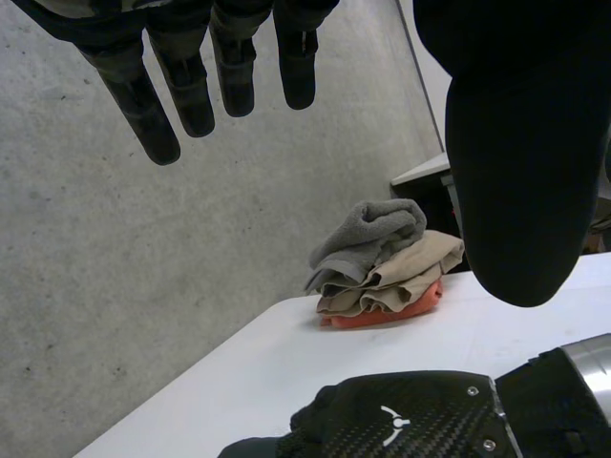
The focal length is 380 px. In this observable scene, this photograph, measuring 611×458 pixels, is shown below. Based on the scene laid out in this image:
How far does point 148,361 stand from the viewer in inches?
27.33

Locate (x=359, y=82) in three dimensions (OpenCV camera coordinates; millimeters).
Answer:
(247, -698, 1740)

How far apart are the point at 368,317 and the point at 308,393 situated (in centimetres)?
17.9

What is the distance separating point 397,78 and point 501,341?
2.040 metres

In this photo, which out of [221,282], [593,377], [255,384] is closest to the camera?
[593,377]

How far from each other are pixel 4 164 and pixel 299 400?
0.572m

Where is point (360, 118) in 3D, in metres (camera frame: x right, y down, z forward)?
(0.239, -0.504, 1.659)

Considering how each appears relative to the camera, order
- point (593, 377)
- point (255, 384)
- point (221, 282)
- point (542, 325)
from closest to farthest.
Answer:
point (593, 377)
point (542, 325)
point (255, 384)
point (221, 282)

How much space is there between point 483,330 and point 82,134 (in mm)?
743

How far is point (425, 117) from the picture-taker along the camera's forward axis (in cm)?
246.4

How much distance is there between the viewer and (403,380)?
21.2 cm

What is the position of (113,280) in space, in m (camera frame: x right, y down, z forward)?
(-0.349, 0.087, 0.674)

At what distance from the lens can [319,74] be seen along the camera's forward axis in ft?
4.739

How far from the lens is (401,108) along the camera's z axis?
6.974 feet

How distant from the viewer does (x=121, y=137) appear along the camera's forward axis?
0.744 m

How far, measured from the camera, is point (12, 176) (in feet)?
1.916

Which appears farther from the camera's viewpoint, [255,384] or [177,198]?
[177,198]

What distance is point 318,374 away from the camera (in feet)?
1.766

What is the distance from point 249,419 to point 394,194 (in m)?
1.470

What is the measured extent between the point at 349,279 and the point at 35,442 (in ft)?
1.709

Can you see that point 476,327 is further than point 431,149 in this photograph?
No

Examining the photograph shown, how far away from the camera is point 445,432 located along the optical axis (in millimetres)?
175

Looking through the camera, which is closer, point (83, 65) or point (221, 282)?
point (83, 65)
